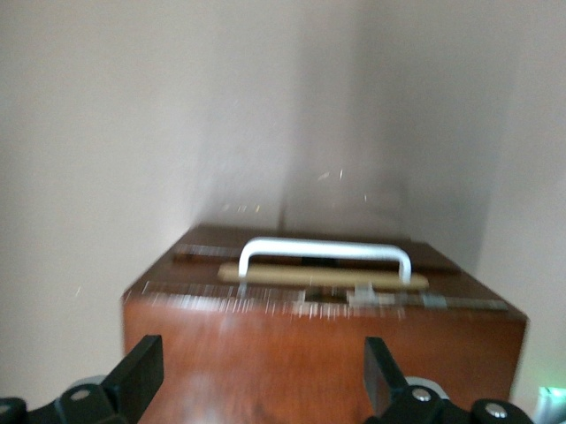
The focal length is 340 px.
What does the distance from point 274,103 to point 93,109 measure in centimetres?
23.6

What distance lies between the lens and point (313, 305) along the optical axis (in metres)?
0.281

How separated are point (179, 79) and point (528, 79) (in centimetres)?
45.3

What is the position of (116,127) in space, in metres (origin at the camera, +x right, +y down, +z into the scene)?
(-0.223, -0.116, 0.449)

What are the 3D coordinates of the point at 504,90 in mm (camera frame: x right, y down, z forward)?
(288, -165, 447)

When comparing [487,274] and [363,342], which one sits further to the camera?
[487,274]

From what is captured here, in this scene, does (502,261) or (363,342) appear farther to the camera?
(502,261)

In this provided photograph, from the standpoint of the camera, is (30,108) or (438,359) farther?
(30,108)

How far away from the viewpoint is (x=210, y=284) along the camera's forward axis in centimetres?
29.7

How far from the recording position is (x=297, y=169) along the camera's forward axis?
18.29 inches

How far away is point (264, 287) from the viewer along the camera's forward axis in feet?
0.985

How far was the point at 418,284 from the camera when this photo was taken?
323 mm

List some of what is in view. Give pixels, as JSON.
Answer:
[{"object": "handle", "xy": [322, 252]}]

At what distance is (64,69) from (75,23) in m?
0.057

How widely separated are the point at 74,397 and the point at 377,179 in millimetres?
426

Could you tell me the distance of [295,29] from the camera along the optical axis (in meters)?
0.427

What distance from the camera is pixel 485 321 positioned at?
0.285m

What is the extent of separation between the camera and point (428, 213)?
0.480 meters
